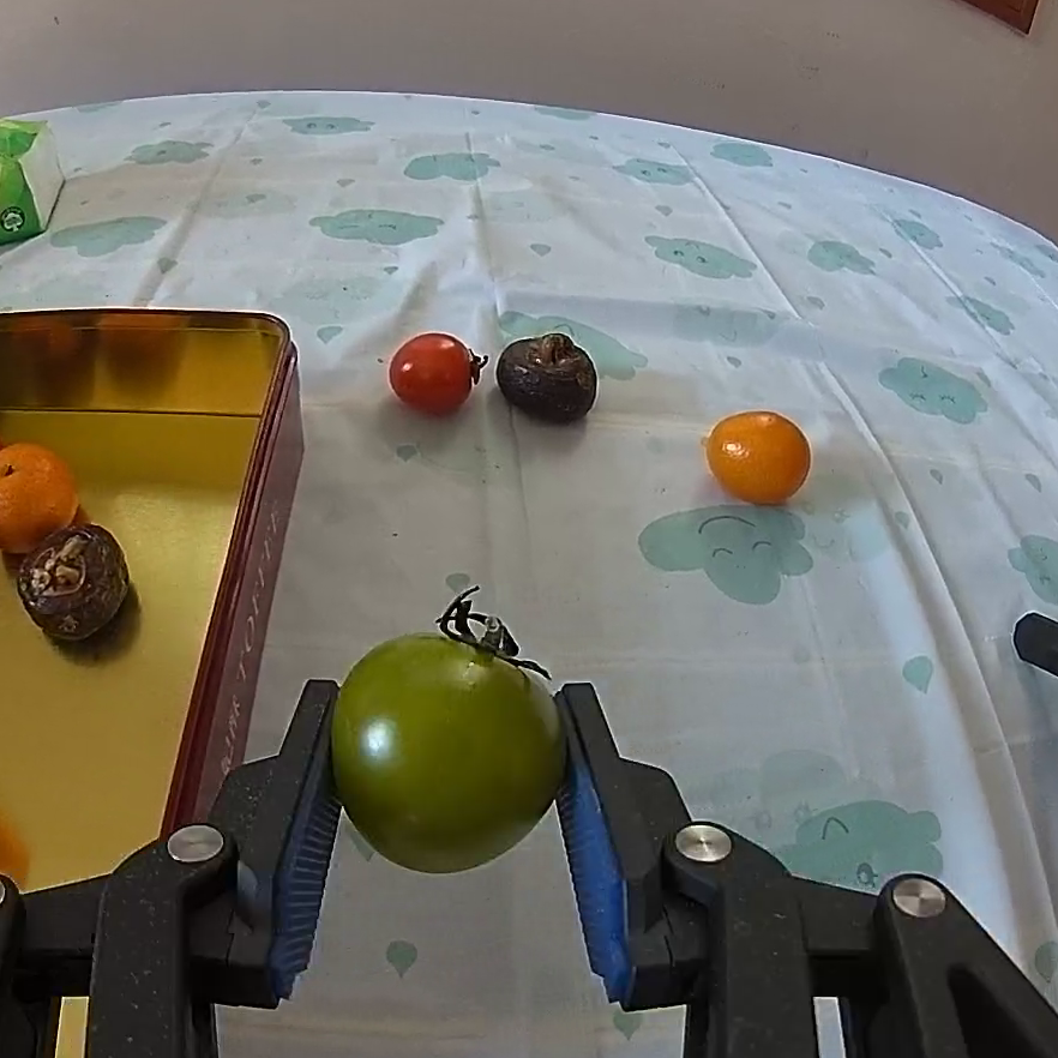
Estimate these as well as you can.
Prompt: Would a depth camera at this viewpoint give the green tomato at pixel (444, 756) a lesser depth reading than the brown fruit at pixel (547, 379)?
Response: yes

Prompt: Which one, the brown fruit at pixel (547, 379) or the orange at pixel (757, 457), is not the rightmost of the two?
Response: the brown fruit

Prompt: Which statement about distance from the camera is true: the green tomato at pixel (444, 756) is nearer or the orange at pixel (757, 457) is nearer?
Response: the green tomato is nearer

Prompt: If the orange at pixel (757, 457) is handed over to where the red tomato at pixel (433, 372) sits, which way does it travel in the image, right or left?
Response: left

